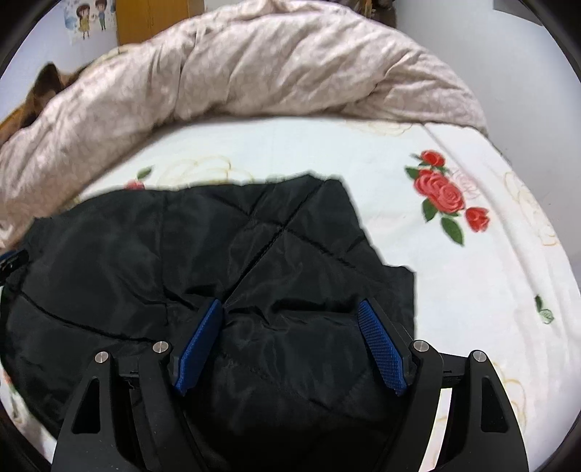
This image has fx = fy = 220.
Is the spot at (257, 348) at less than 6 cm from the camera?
no
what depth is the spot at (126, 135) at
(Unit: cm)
It's roughly 33.3 cm from the lens.
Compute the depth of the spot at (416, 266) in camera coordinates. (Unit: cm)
Roughly 21.0 cm from the viewpoint.
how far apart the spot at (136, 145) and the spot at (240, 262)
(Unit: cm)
48.5 cm
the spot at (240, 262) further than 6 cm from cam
yes
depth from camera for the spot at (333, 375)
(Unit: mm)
The spot at (333, 375) sits about 92 mm away.
